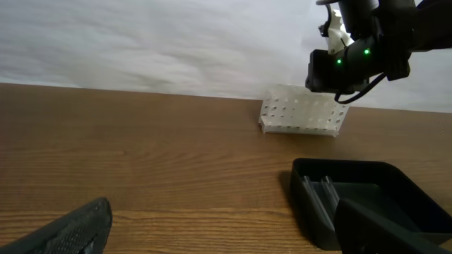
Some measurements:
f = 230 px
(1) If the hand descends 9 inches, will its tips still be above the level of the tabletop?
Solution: no
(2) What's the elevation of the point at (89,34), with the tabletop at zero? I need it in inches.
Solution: Its height is 5.3 inches.
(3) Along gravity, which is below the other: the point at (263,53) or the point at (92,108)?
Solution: The point at (92,108) is lower.
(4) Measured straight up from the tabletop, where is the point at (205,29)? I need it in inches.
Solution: Its height is 6.8 inches.
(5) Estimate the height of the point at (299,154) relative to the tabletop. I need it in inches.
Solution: Its height is 0.0 inches.
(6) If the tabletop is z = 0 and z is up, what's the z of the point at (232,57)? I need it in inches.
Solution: Its height is 4.4 inches.
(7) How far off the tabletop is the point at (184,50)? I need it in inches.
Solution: It's 4.7 inches up.
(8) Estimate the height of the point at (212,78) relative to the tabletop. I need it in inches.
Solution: It's 2.1 inches up.
